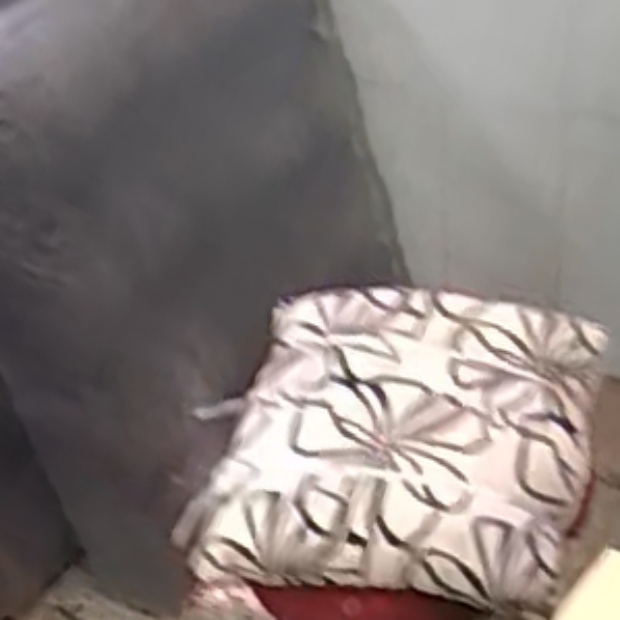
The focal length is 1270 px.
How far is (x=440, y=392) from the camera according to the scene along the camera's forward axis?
4.093 ft

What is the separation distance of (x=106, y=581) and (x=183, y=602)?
4.44 inches

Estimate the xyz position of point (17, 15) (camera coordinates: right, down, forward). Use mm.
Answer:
(-345, -345, 1596)

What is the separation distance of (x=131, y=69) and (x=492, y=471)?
691mm

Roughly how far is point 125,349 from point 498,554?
60.6 cm

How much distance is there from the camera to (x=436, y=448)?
1.204 metres

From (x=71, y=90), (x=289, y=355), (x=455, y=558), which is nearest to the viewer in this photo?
(x=455, y=558)

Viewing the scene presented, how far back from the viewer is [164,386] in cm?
160.3

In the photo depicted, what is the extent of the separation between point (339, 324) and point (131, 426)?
1.308ft

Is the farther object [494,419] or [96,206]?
[96,206]

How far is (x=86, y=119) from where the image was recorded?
151.8 cm

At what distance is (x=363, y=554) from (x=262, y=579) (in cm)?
11.1

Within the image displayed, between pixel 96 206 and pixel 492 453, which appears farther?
pixel 96 206

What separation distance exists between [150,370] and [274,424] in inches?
14.14

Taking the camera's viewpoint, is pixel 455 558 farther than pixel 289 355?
No

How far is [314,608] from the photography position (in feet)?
3.902

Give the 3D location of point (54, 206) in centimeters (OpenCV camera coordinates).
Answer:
(-28.0, -11.1, 145.6)

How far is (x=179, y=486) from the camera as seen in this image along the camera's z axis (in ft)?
5.491

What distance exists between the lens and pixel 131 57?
158.5 cm

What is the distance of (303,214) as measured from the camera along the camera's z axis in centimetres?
166.6

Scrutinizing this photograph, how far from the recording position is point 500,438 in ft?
4.011

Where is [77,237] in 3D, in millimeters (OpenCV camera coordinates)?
(-260, -79, 1480)

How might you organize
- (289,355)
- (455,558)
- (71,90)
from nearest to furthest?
1. (455,558)
2. (289,355)
3. (71,90)
